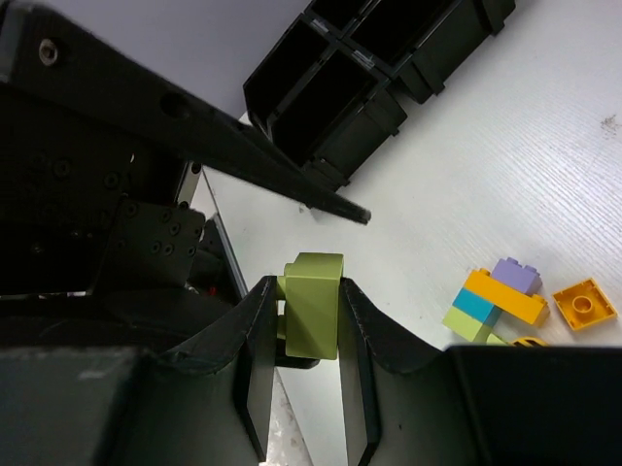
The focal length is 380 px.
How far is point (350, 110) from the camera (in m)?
0.539
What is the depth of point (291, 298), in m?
0.138
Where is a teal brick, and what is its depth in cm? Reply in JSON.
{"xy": [467, 301], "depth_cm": 33.7}
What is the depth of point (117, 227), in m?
0.143
